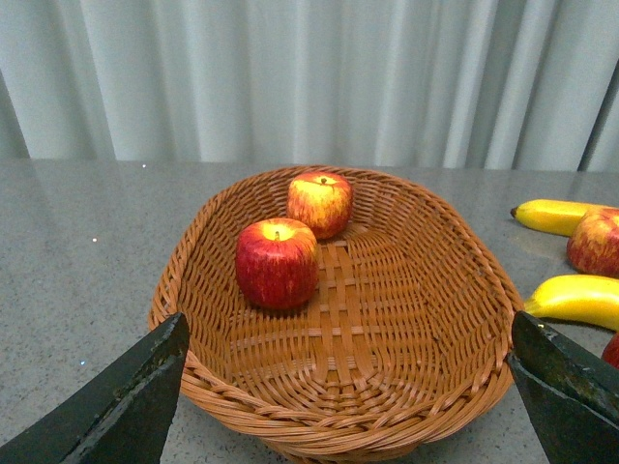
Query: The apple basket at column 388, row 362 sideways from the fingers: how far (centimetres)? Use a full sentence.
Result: The lateral offset of the apple basket at column 388, row 362 from the gripper fingertips is 4.6 cm right.
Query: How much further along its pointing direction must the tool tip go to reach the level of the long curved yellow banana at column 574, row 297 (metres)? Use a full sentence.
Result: In the pointing direction, the distance still to close between the jaws and the long curved yellow banana at column 574, row 297 is 0.172 m.
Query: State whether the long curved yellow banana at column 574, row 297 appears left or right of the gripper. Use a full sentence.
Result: Relative to the gripper, the long curved yellow banana at column 574, row 297 is on the right.
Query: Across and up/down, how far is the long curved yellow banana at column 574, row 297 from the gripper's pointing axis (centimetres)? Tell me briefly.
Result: The gripper should go 21.2 cm right and 13.2 cm down.
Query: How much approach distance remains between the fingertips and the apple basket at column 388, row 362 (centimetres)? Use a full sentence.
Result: Along where the gripper points, the separation between its tips and the apple basket at column 388, row 362 is 11.1 cm.
